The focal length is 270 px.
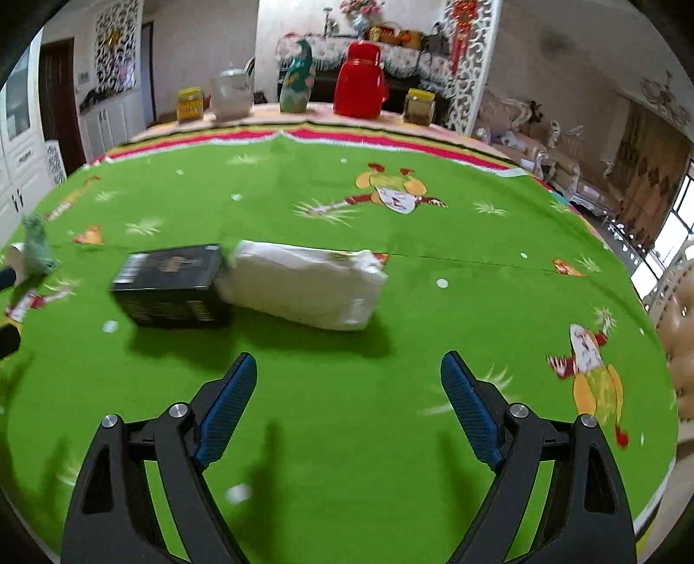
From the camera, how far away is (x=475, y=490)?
10.3 cm

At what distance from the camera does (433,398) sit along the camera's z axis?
0.142 meters

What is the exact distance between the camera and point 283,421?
4.95 inches

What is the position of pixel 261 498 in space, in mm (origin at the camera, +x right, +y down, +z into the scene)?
(-43, 103, 94)

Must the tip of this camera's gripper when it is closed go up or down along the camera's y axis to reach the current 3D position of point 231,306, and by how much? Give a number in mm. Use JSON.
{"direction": "up", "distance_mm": 23}

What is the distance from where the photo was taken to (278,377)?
14.3 cm

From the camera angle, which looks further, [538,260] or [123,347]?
[538,260]

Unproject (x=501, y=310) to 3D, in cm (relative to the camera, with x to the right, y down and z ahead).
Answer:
(12.7, 2.0, 19.7)

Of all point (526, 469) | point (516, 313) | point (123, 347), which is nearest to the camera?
point (526, 469)

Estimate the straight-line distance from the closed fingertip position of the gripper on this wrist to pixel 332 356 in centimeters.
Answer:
3.0

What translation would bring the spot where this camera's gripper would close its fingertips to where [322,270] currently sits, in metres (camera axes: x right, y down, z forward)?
(-0.015, -0.045, 0.011)

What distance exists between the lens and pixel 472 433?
0.077 m

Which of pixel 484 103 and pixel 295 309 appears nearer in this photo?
pixel 295 309

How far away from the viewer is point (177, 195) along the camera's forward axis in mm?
275

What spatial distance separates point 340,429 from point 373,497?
4.2 centimetres

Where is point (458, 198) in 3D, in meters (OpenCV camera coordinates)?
(0.150, -0.122, 0.333)

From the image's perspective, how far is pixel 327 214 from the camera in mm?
263

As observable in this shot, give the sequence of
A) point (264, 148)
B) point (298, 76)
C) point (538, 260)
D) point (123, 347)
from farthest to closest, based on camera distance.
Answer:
1. point (298, 76)
2. point (264, 148)
3. point (538, 260)
4. point (123, 347)

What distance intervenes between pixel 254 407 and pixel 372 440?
66mm

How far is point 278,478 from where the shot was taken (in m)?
0.104

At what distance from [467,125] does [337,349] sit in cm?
241.4

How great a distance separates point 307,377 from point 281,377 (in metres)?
0.015

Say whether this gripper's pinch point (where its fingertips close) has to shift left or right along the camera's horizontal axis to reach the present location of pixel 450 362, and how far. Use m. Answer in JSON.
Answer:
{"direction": "right", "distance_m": 0.042}

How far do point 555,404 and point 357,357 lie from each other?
15.5cm

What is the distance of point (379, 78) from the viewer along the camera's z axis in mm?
565

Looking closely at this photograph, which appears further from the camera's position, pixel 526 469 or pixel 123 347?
pixel 123 347

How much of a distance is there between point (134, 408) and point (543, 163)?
11.647ft
